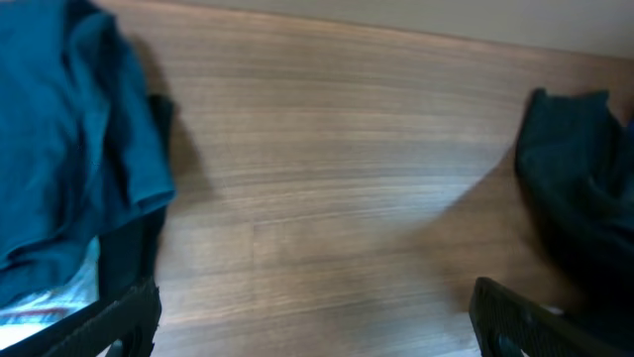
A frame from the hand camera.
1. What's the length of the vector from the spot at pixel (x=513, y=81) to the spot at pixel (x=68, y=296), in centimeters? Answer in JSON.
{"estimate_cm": 66.3}
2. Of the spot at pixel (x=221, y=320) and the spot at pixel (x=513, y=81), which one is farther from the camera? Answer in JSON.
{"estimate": "spot at pixel (x=513, y=81)"}
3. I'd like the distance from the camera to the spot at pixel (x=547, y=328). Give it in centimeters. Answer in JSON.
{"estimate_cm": 6.5}
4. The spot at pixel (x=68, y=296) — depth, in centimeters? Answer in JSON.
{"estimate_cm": 26.0}
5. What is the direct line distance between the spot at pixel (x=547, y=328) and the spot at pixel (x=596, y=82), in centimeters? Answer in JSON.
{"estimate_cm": 76.5}
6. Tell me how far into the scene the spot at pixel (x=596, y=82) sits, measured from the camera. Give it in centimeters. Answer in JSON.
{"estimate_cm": 61.1}
